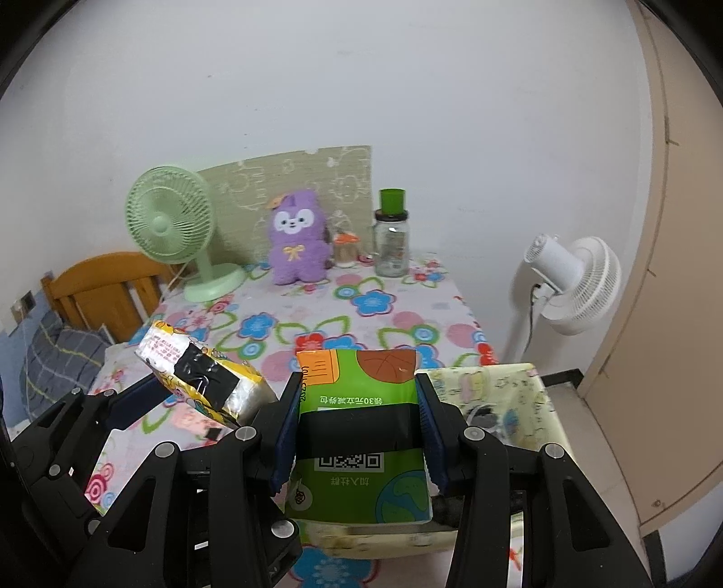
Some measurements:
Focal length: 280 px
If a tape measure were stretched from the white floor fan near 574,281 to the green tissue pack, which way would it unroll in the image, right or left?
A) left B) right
A
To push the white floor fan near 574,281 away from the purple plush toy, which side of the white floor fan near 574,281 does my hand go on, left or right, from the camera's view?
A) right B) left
B
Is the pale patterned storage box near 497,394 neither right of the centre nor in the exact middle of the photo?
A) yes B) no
B
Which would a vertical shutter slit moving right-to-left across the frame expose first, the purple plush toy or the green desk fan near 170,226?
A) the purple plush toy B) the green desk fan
A
